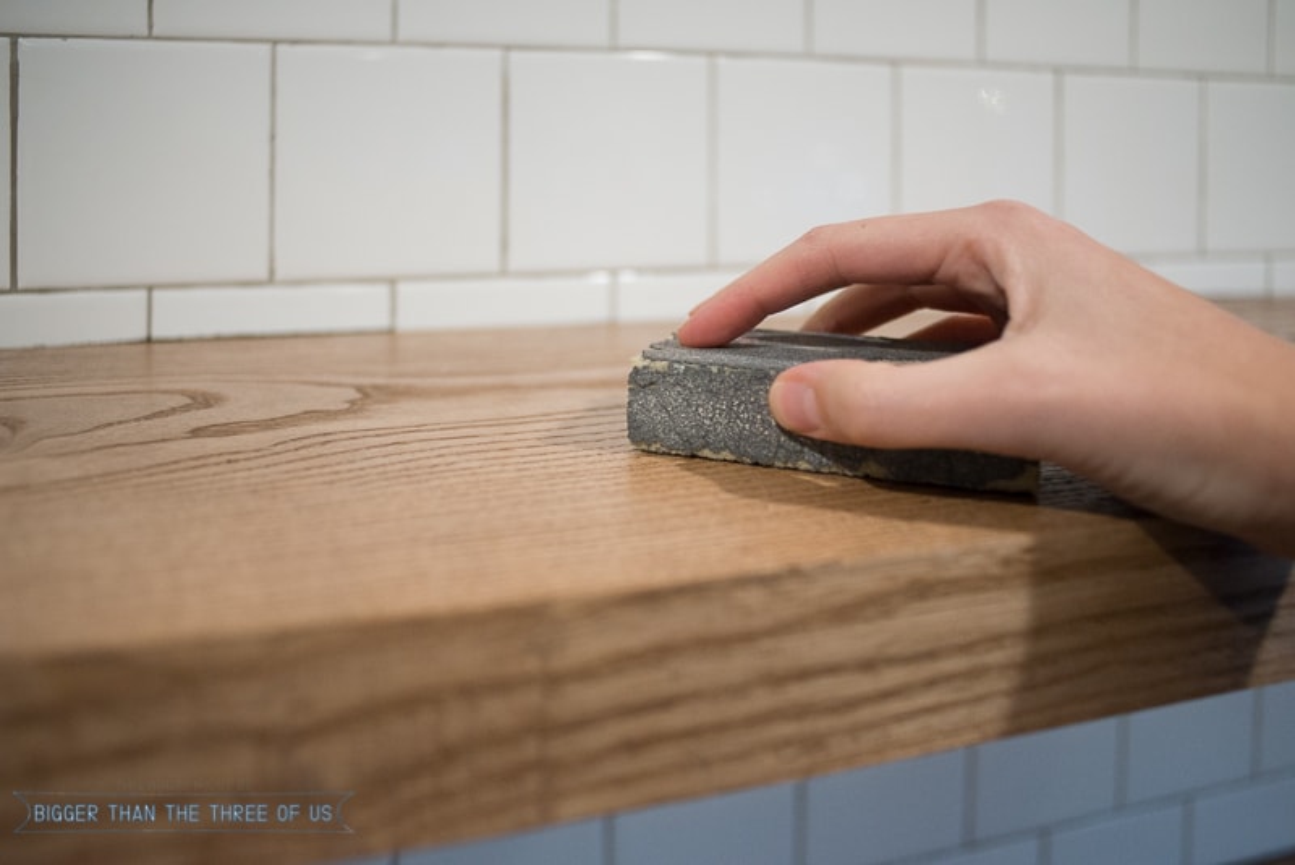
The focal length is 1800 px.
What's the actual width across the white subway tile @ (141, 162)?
I'd say 10.9 cm.
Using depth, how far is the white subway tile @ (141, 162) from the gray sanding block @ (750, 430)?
My estimate is 36.6 cm.
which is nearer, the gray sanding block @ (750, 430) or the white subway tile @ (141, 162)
The gray sanding block is nearer.
